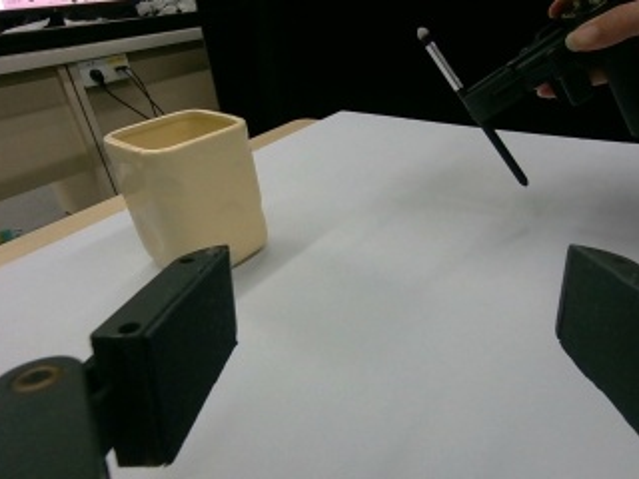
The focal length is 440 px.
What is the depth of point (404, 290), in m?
0.315
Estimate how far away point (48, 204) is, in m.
1.918
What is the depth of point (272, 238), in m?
0.391
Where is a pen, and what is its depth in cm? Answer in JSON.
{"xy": [494, 140], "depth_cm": 35.2}
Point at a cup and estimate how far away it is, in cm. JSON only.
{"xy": [182, 160], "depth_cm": 28.3}
